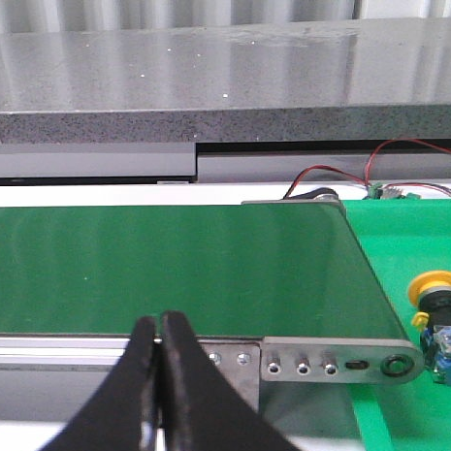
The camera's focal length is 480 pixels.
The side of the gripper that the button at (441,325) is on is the right.
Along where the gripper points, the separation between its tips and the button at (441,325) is 6.6 inches.
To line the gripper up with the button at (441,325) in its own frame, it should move 7.0 inches right and 3.9 inches down.
